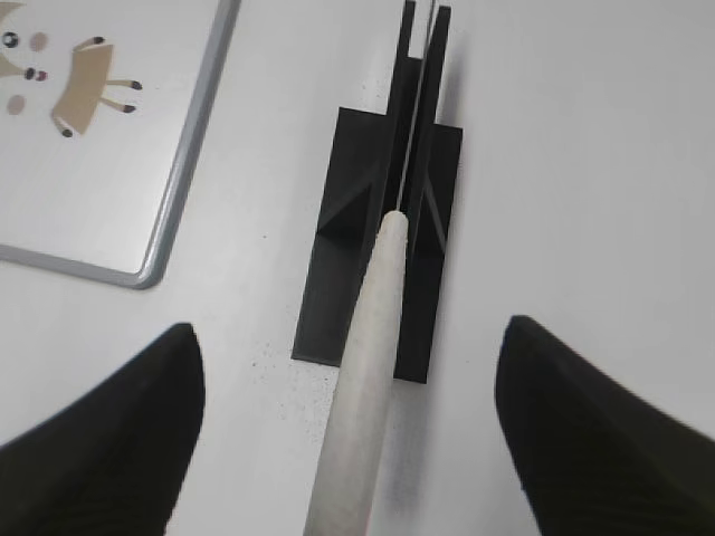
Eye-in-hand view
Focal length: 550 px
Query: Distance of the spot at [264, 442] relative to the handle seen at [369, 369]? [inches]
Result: 6.4 inches.
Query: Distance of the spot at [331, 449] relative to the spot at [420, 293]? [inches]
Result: 6.3 inches.
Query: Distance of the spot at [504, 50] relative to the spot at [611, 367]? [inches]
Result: 8.2 inches.
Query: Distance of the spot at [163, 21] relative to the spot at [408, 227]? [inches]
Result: 9.6 inches.
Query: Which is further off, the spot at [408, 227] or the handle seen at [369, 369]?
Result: The spot at [408, 227].
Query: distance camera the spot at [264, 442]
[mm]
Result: 311 millimetres.
